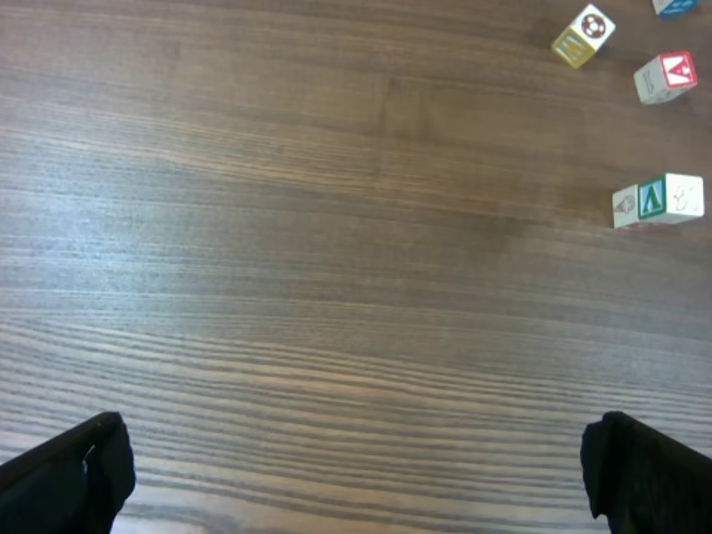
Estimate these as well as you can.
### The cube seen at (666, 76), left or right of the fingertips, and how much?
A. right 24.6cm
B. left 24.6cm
A

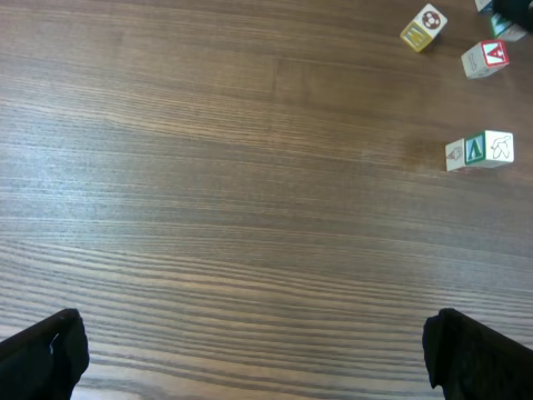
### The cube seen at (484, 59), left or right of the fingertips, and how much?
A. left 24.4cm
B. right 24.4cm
B

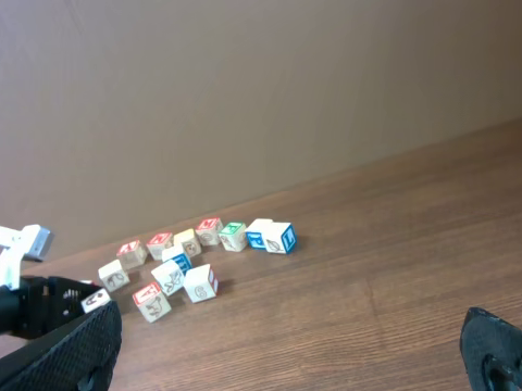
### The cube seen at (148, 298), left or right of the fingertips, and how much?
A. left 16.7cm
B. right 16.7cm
A

